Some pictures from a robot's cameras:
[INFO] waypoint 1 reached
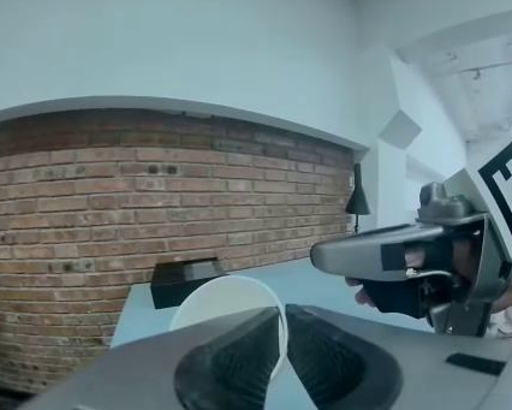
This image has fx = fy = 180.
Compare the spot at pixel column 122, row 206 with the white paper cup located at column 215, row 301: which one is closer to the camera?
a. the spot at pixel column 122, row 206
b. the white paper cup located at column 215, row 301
b
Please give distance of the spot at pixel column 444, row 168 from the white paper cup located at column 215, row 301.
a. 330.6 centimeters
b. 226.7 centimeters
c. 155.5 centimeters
a
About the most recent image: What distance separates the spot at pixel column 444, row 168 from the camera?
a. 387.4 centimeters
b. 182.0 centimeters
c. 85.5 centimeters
b
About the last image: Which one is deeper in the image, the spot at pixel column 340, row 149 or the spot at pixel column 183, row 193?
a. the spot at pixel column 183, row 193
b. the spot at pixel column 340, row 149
b
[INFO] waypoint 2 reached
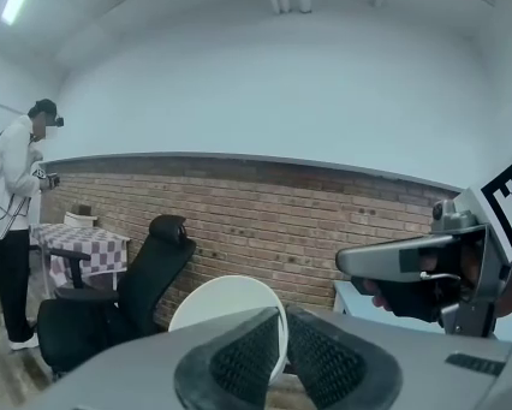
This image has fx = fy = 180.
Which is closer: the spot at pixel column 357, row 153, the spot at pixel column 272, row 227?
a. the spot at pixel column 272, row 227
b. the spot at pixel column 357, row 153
b
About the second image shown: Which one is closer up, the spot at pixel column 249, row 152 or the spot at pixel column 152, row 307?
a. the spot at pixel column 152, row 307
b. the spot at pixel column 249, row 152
a
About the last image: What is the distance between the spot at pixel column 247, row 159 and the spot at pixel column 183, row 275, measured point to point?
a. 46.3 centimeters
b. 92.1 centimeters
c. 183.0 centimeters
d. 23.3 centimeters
b
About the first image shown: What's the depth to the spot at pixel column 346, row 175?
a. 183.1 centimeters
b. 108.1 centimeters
b
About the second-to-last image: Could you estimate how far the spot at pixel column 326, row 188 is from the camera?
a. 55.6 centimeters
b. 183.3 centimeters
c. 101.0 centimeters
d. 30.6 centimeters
c
